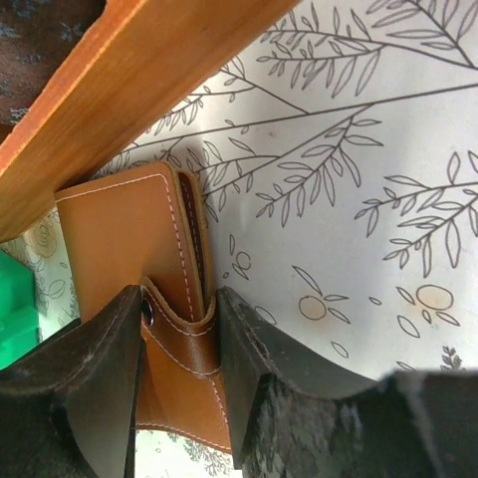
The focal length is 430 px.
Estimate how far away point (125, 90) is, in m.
0.11
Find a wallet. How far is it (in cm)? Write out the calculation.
Pixel: (131, 213)
Edges: (123, 172), (175, 433)
Size in the image = √((175 − 123)² + (433 − 172)²) = 266 px
Physical size ≈ 10.0 cm
Depth = focal length × physical size ÷ size in the image = 430 × 10.0 ÷ 266 = 16.2 cm
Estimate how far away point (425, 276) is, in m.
0.11
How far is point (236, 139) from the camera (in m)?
0.13
